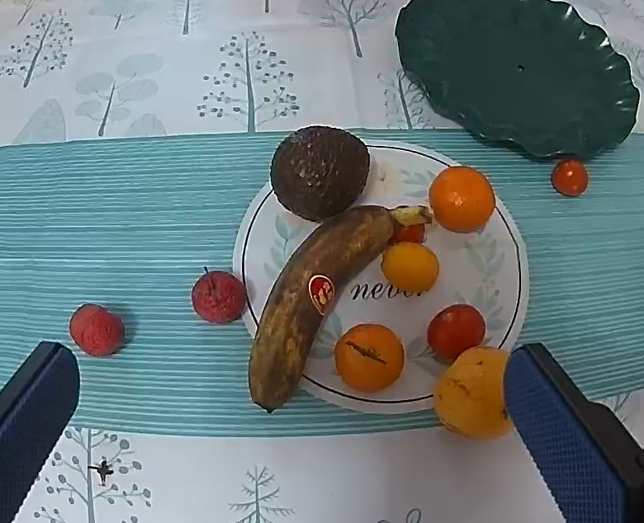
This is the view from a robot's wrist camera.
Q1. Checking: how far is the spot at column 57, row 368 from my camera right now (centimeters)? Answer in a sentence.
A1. The spot at column 57, row 368 has a depth from the camera of 10 centimeters.

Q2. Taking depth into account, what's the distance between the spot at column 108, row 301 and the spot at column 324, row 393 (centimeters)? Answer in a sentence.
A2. The Euclidean distance from the spot at column 108, row 301 to the spot at column 324, row 393 measures 15 centimeters.

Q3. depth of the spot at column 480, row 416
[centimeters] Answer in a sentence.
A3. The spot at column 480, row 416 lies at roughly 25 centimeters from the camera.

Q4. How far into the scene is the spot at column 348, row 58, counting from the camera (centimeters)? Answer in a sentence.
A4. The distance from the camera to the spot at column 348, row 58 is 43 centimeters.

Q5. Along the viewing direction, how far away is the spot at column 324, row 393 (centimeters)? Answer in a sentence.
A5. The spot at column 324, row 393 is at a depth of 30 centimeters.

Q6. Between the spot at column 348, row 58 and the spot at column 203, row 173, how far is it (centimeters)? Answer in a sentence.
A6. Measured point to point, the spot at column 203, row 173 and the spot at column 348, row 58 are 17 centimeters apart.

